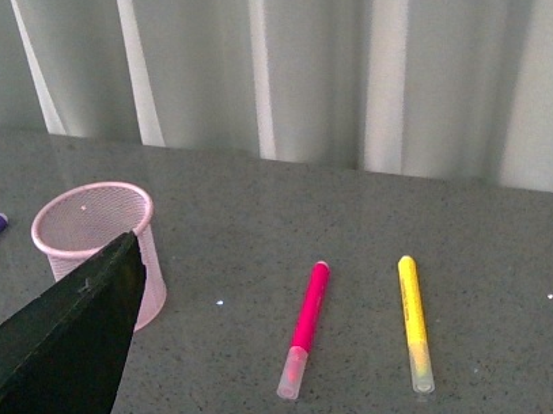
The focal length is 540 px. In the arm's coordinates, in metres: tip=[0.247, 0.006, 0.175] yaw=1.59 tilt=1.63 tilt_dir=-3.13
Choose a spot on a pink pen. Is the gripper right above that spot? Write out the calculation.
Pink pen: at (305, 329)
Where the gripper would land: below the picture
Error right in the picture ≈ -0.021 m
Error up in the picture ≈ 0.232 m
Picture right, in the arm's axes = (cos(yaw), sin(yaw)) = (cos(1.59), sin(1.59)) = (-0.019, 1.000)
Picture up, in the arm's axes = (-sin(yaw), cos(yaw)) = (-1.000, -0.019)
Move = error right · picture right + error up · picture up = -0.021 · (-0.019, 1.000) + 0.232 · (-1.000, -0.019) = (-0.232, -0.025) m
Target = tip + move = (0.247, 0.006) + (-0.232, -0.025) = (0.015, -0.019) m
Length of the move = √((-0.232)² + (-0.025)²) = 0.233 m
Lined up (within 0.02 m)? 0.233 ≥ 0.02, so no
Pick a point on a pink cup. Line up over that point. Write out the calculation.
Pink cup: at (87, 227)
Where the gripper would land: below the picture
Error right in the picture ≈ -0.198 m
Error up in the picture ≈ 0.280 m
Picture right, in the arm's axes = (cos(yaw), sin(yaw)) = (cos(1.59), sin(1.59)) = (-0.019, 1.000)
Picture up, in the arm's axes = (-sin(yaw), cos(yaw)) = (-1.000, -0.019)
Move = error right · picture right + error up · picture up = -0.198 · (-0.019, 1.000) + 0.280 · (-1.000, -0.019) = (-0.276, -0.203) m
Target = tip + move = (0.247, 0.006) + (-0.276, -0.203) = (-0.029, -0.197) m
Length of the move = √((-0.276)² + (-0.203)²) = 0.343 m
Already lined up (within 0.02 m)? 0.343 ≥ 0.02, so no
